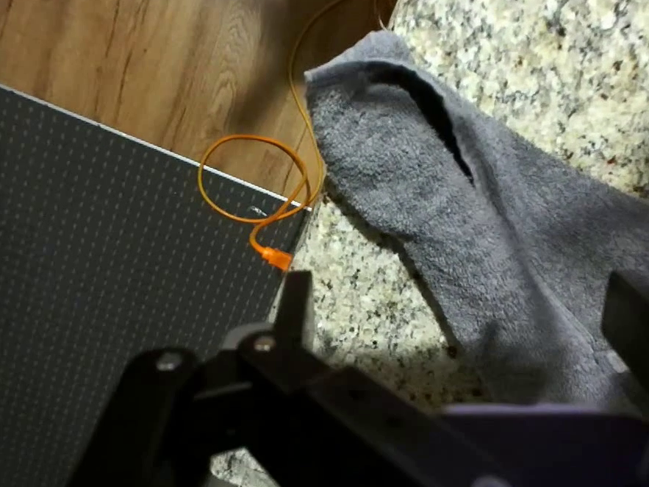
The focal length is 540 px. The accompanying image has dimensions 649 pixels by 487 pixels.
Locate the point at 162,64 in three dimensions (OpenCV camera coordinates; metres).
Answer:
(-0.346, -0.385, 1.183)

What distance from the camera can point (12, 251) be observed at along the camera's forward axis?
1317 millimetres

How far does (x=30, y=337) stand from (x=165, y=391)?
147.5cm

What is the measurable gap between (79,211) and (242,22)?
1.871 feet

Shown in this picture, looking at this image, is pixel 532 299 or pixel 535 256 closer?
pixel 532 299

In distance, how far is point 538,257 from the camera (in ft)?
1.109

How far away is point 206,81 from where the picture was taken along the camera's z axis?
118.9 cm

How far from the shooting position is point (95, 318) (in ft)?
4.474

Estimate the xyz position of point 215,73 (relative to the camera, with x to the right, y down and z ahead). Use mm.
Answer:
(-234, -367, 1184)

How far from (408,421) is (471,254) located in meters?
0.230

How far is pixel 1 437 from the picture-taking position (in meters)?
1.482

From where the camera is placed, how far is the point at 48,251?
1.314m

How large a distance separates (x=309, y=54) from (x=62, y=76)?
1.761ft

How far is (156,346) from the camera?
1.384 m

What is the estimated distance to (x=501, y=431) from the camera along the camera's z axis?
0.089m

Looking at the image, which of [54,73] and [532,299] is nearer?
[532,299]

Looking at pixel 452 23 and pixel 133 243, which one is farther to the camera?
pixel 133 243

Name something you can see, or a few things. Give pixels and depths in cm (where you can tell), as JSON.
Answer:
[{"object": "grey towel", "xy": [395, 157], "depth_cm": 29.0}, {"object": "orange cable", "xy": [256, 219]}, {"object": "granite counter", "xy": [345, 289], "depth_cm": 39.0}]
